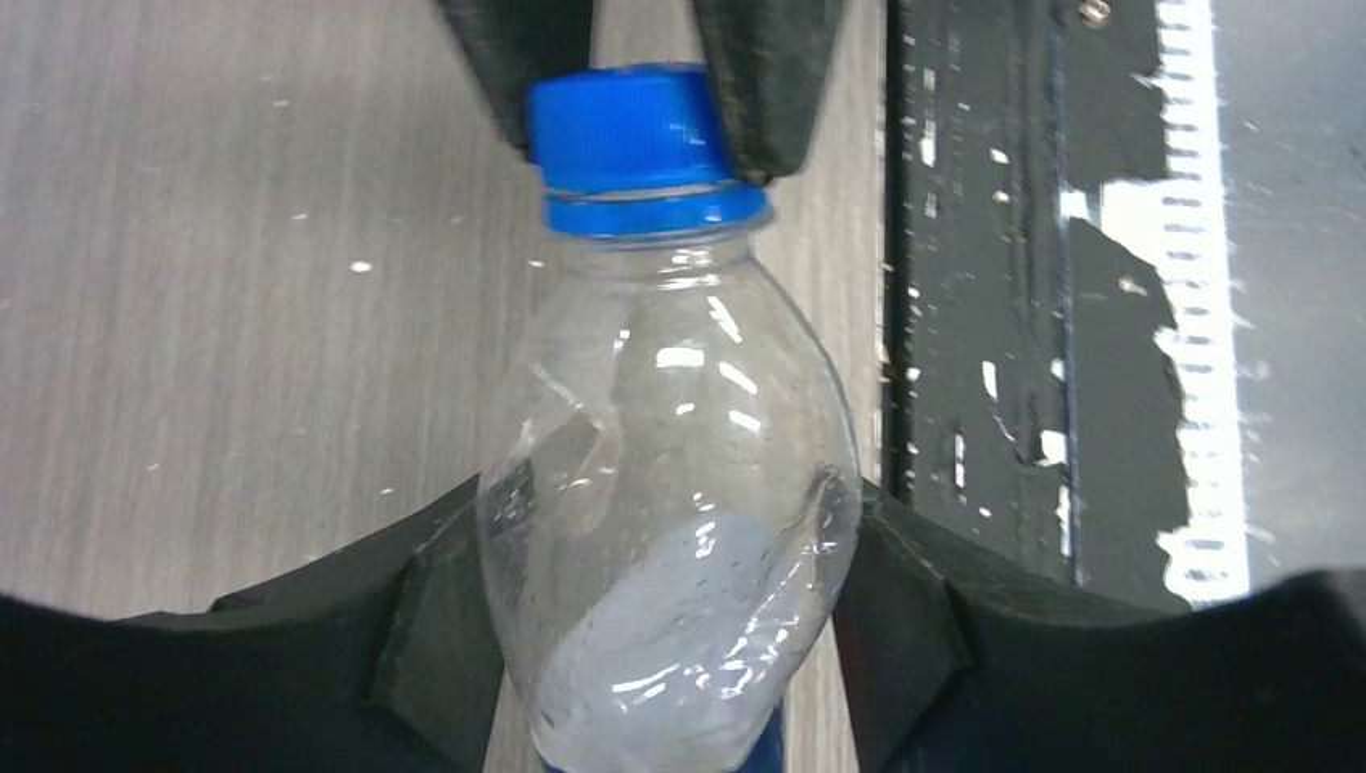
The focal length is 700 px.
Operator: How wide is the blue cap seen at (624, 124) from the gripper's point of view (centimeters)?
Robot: 2.3 centimeters
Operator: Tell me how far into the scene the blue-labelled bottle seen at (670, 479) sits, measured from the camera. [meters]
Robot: 0.085 meters
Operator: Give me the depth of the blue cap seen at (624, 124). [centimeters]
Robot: 7.7 centimeters
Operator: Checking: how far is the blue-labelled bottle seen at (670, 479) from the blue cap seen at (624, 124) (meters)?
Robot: 0.041 meters
